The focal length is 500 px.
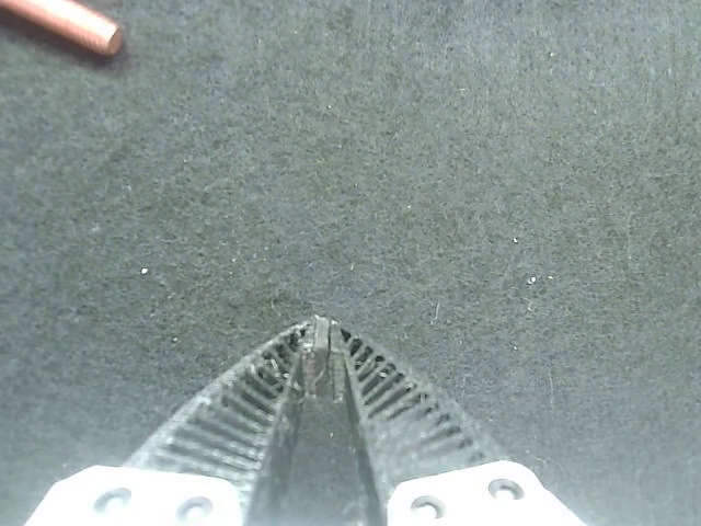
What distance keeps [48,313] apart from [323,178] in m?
0.091

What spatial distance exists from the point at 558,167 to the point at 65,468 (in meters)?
0.181

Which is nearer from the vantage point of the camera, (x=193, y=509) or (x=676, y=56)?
(x=193, y=509)

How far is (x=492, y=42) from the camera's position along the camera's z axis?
181 mm

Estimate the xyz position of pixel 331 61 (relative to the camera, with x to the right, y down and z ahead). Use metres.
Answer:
(-0.006, -0.068, 0.173)

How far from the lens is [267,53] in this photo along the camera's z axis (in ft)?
0.561

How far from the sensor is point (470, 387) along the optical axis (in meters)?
0.165

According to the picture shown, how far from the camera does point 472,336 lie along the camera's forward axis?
167 millimetres

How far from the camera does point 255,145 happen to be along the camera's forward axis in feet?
0.546

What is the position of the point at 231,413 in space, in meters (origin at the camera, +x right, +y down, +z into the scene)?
(-0.022, 0.030, 0.096)

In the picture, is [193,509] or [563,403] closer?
[193,509]

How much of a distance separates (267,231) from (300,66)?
0.194 ft

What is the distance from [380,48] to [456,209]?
0.063m

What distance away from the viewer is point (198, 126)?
0.541ft

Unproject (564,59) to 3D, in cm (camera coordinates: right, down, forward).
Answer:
(7.9, -7.3, 18.4)

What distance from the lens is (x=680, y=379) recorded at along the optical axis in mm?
172

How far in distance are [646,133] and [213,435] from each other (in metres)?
0.181

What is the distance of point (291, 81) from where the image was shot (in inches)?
6.75

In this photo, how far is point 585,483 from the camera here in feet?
0.538

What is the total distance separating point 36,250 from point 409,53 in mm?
138
